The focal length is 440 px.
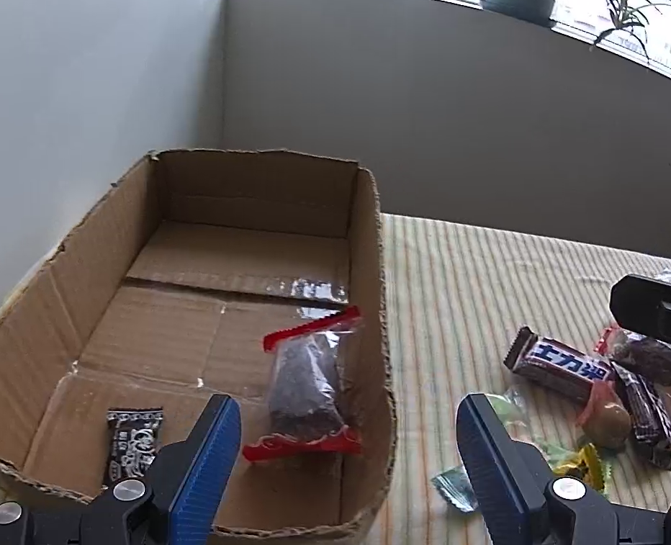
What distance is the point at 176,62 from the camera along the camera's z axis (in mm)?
484

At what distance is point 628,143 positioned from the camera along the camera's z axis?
718mm

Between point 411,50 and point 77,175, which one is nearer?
point 77,175

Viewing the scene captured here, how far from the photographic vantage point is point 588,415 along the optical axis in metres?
0.21

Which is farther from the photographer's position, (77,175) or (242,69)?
(242,69)

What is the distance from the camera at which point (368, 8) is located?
622 millimetres

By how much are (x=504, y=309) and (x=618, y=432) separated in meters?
0.12

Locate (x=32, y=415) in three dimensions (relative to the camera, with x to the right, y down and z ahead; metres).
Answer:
(-0.148, 0.068, 0.171)

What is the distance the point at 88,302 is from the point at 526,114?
0.74m

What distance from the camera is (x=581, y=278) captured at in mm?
341

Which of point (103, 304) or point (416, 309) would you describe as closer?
point (103, 304)

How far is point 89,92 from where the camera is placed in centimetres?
31.1

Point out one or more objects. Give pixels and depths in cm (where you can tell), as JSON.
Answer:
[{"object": "red-edged dark snack bag", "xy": [306, 385], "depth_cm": 17.9}, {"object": "small black packet", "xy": [130, 443], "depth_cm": 17.1}, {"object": "white cabinet", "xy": [33, 24], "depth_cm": 21.0}, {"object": "open cardboard box", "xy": [372, 270]}]

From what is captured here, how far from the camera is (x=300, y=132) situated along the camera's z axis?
0.75 meters

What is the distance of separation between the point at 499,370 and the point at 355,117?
1.915 feet

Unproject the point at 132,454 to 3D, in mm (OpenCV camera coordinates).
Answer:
(-89, 78, 167)

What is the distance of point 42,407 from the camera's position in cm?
18.0

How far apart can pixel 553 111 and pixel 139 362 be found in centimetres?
77.2
